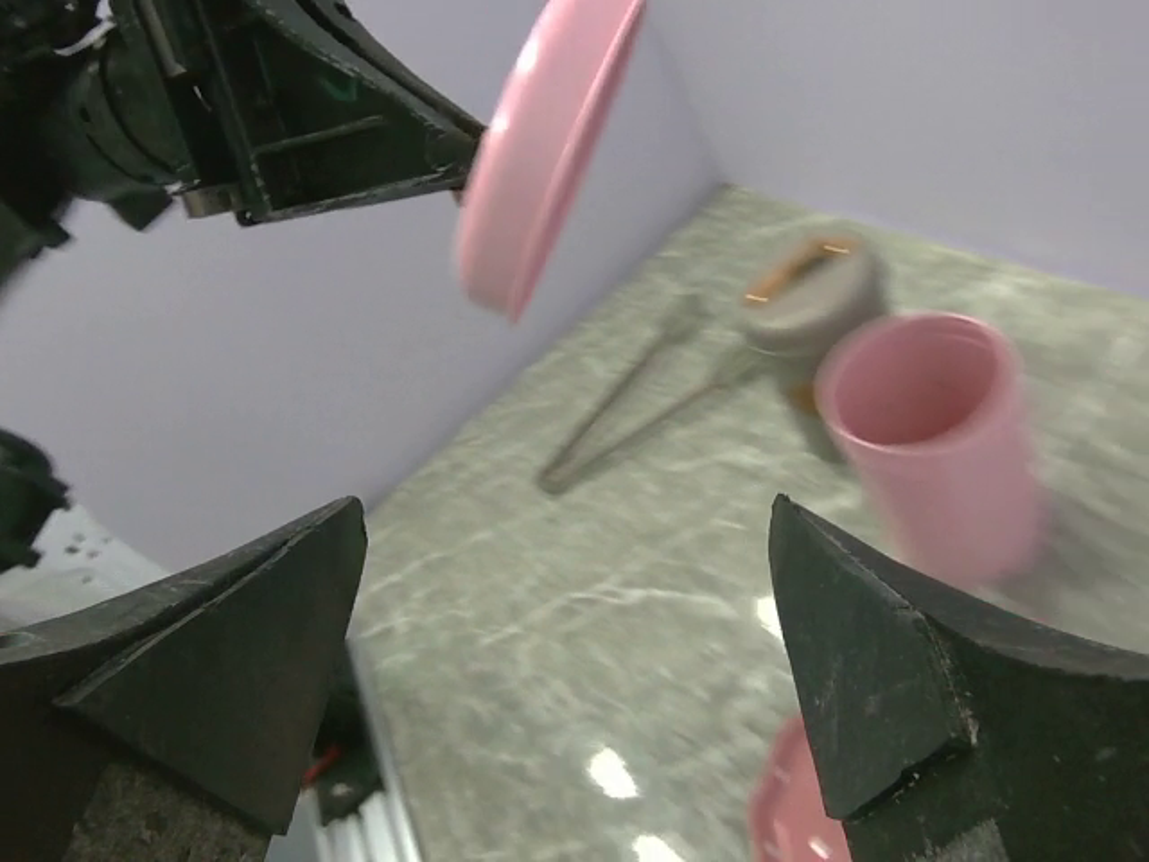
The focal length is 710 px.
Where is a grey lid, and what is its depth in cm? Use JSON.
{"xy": [835, 295], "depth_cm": 47.6}
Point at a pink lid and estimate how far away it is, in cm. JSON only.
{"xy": [535, 148], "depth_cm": 17.8}
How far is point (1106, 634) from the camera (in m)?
0.414
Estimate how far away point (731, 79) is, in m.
0.792
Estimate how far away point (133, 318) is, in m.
0.728
